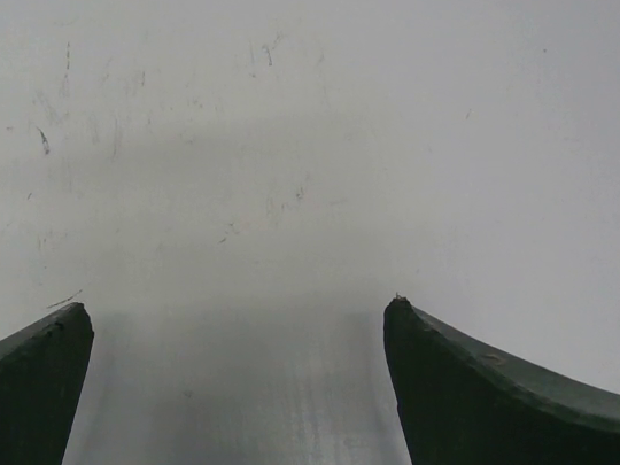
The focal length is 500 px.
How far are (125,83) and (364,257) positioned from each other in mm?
123

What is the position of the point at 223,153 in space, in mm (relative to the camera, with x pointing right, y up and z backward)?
(-35, 32, -196)

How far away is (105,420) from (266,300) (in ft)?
0.225

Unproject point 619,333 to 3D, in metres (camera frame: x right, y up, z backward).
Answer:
(0.108, -0.036, -0.189)

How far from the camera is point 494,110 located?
21.8 centimetres

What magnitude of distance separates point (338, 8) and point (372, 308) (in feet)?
0.450

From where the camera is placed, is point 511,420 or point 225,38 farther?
point 225,38

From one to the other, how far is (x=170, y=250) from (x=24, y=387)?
8.9 cm

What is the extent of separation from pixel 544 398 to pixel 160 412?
11.9 centimetres

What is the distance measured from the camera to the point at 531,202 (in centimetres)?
20.5

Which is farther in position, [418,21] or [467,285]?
[418,21]

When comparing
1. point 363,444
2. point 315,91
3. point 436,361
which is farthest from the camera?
point 315,91

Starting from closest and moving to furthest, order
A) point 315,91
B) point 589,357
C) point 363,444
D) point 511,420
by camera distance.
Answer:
point 511,420 → point 363,444 → point 589,357 → point 315,91

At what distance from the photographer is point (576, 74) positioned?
230 mm

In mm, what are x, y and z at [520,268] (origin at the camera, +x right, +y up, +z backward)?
(77, -13, -194)

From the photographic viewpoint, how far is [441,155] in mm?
208

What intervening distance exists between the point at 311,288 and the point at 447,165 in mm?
75

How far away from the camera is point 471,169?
207 millimetres

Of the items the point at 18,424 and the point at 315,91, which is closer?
the point at 18,424

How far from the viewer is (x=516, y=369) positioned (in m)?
0.098

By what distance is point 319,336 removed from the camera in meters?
0.175

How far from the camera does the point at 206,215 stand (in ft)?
0.609

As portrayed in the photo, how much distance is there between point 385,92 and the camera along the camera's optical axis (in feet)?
0.708
